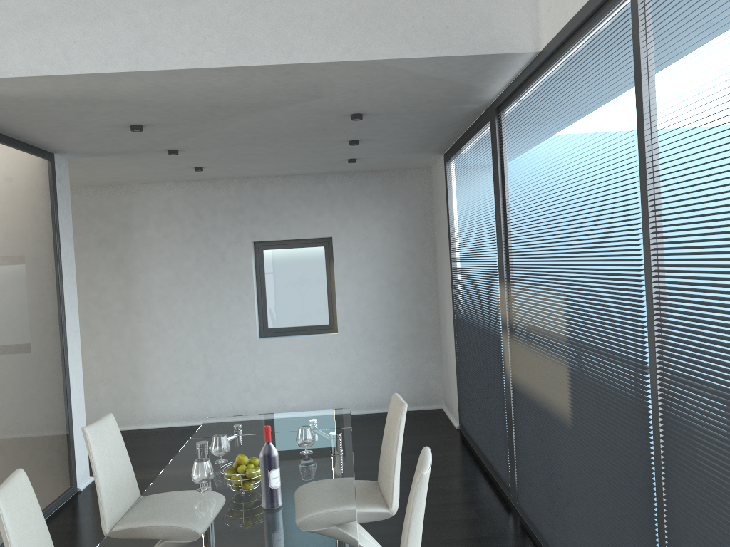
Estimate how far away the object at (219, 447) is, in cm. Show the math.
Edges: (220, 433), (220, 464)
Actual size ≈ 15.5 cm
Size in pixels = 464 - 433 = 31 px
Focal length ≈ 630 px
Distance from the camera = focal length · actual size / size in pixels = 630 · 15.5 / 31 = 315.0 cm
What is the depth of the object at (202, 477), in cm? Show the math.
Edges: (202, 457), (202, 492)
Actual size ≈ 15.2 cm
Size in pixels = 492 - 457 = 35 px
Distance from the camera = focal length · actual size / size in pixels = 630 · 15.2 / 35 = 273.6 cm
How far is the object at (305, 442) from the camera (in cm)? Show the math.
Edges: (300, 426), (310, 454)
Actual size ≈ 15.2 cm
Size in pixels = √((310 - 300)² + (454 - 426)²) = 30 px
Distance from the camera = focal length · actual size / size in pixels = 630 · 15.2 / 30 = 319.2 cm
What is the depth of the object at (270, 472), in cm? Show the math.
Edges: (267, 425), (272, 509)
Actual size ≈ 33.9 cm
Size in pixels = √((272 - 267)² + (509 - 425)²) = 84 px
Distance from the camera = focal length · actual size / size in pixels = 630 · 33.9 / 84 = 254.2 cm
